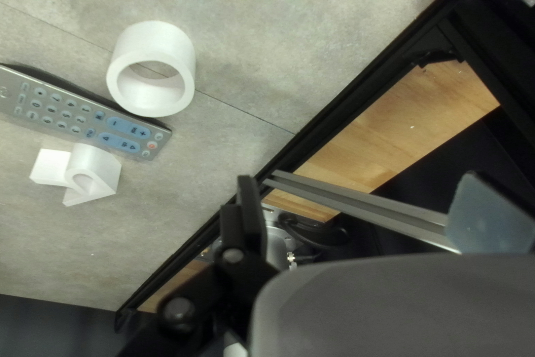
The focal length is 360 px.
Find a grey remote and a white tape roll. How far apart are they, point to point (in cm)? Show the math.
Grey remote: pixel (23, 96), depth ≈ 29.1 cm
White tape roll: pixel (153, 41), depth ≈ 25.4 cm
Offset across the image ≈ 11.7 cm
Depth offset = 29.1 - 25.4 = 3.7 cm
Total distance = sqrt(offset across the image^2 + depth offset^2) = sqrt(11.7^2 + 3.7^2) = 12.3 cm
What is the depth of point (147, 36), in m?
0.260
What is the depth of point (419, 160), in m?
0.410
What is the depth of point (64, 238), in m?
0.530
